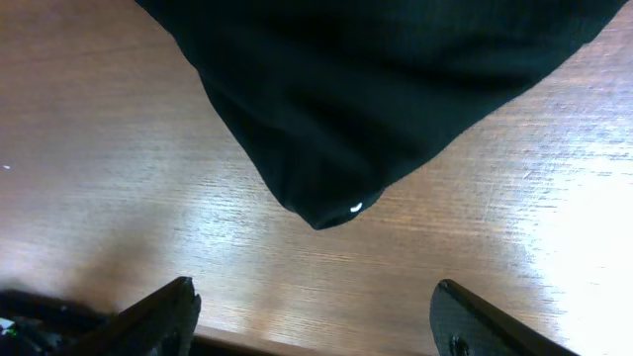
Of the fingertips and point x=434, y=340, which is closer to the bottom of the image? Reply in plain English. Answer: Point x=434, y=340 is nearer the bottom of the image than the fingertips.
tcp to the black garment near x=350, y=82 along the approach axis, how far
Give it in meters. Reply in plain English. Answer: Along the tool axis, the black garment near x=350, y=82 sits beyond the tool tip by 0.070 m.
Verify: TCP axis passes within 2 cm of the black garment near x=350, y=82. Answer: No
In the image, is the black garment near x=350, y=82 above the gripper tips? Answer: Yes.
